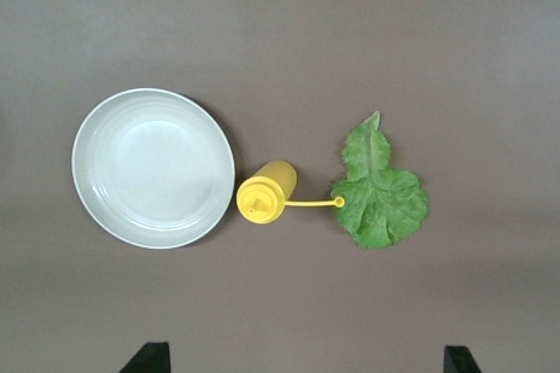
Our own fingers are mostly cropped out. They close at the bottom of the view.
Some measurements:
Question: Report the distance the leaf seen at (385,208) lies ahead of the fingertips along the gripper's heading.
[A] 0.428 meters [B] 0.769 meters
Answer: A

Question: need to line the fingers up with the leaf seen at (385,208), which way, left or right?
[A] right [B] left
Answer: A

